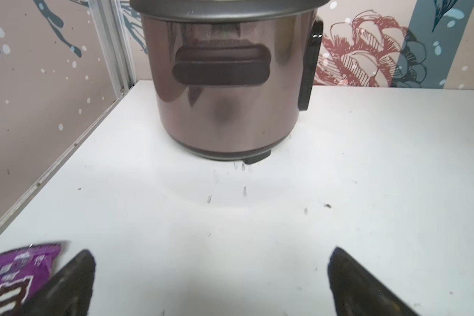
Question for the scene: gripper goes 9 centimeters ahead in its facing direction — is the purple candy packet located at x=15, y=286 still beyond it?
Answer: No
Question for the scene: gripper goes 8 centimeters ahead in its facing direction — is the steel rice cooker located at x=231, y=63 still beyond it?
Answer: Yes
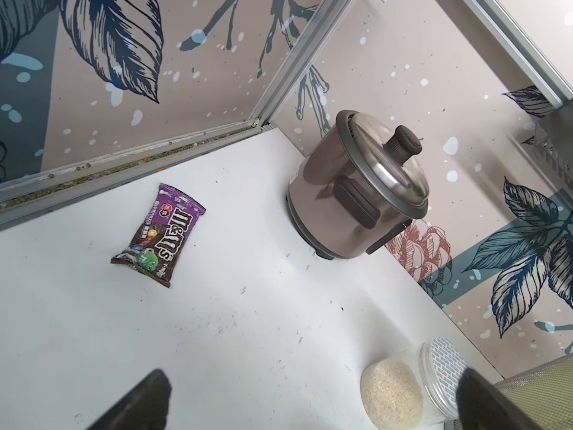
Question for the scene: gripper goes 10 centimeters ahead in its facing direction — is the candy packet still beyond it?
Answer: Yes
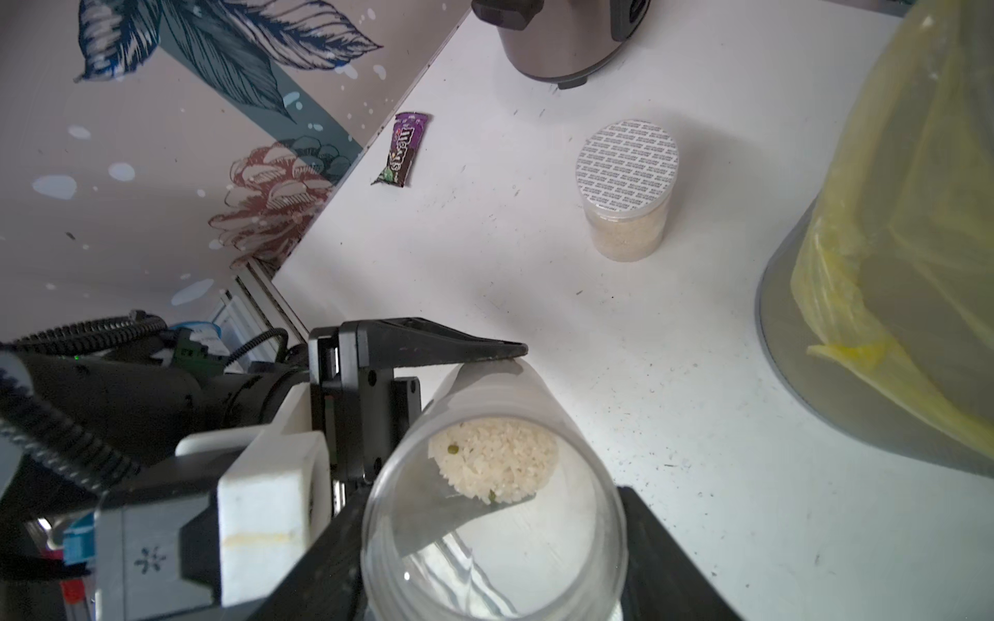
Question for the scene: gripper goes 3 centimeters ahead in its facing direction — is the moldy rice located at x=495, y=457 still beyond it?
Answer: Yes
